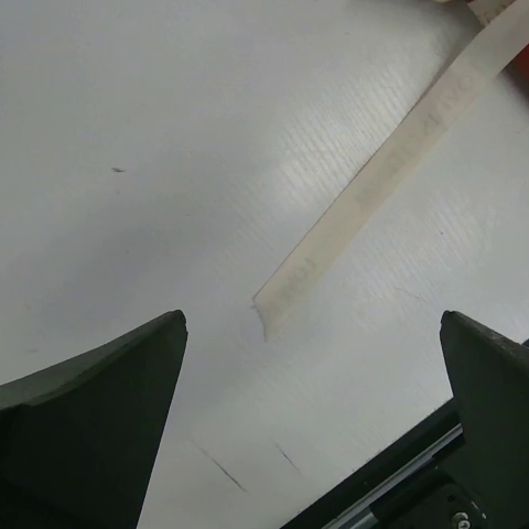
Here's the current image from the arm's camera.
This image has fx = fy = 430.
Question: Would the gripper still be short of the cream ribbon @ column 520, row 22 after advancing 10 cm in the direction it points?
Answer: yes

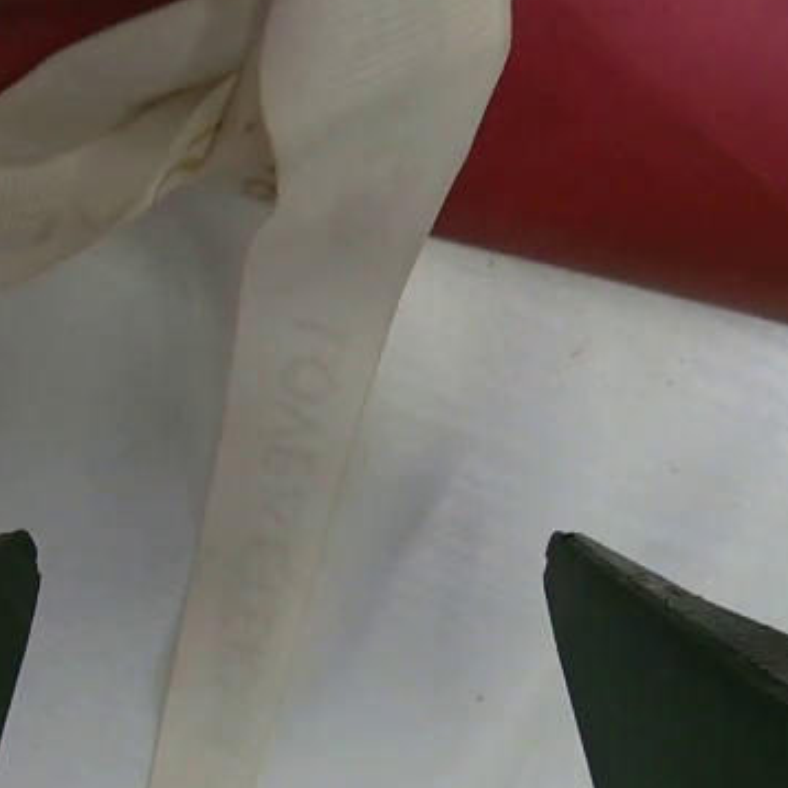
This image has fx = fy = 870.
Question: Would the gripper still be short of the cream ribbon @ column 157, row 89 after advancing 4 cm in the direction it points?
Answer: no

